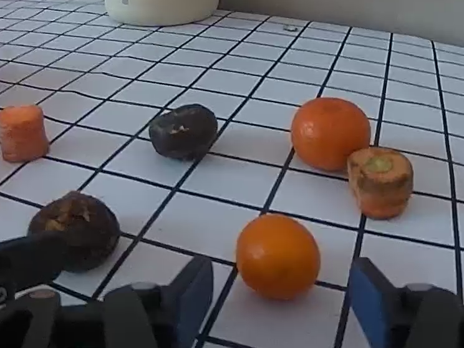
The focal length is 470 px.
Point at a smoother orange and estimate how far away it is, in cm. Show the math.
Location: (279, 261)
Edge pixels: (236, 254), (320, 259)
Size in the image = sqrt((320 - 236)^2 + (259 - 254)^2) = 84 px
Physical size ≈ 3.1 cm
Depth = focal length * physical size / size in the image = 470 * 3.1 / 84 = 17.3 cm
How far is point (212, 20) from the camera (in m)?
0.494
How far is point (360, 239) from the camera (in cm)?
20.8
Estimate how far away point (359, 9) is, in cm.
51.8
